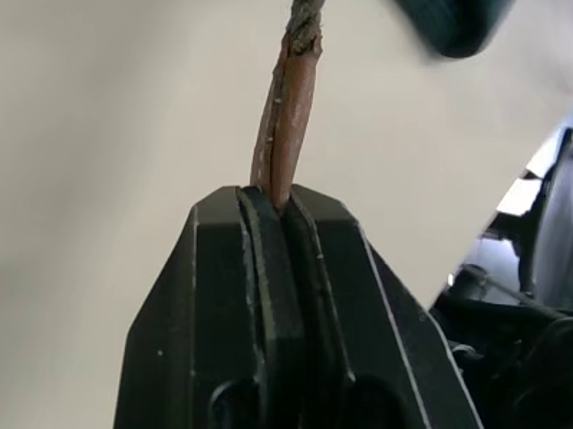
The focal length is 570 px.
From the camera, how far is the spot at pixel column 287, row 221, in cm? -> From the viewpoint of this photo, the spot at pixel column 287, row 221 is 7.8 centimetres away.
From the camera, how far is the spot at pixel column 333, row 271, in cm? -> From the viewpoint of this photo, the spot at pixel column 333, row 271 is 6.7 centimetres away.
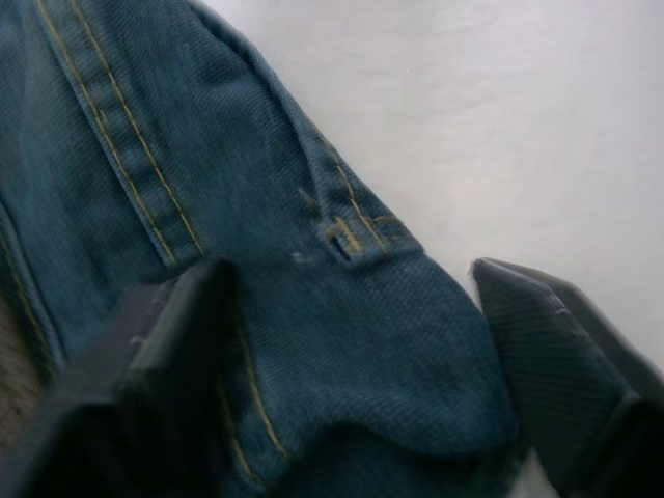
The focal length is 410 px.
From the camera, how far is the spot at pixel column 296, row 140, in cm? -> From the viewpoint of this photo, the spot at pixel column 296, row 140 is 9.6 centimetres away.
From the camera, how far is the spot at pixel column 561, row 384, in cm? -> From the viewpoint of this photo, the spot at pixel column 561, row 384 is 6.3 centimetres away.
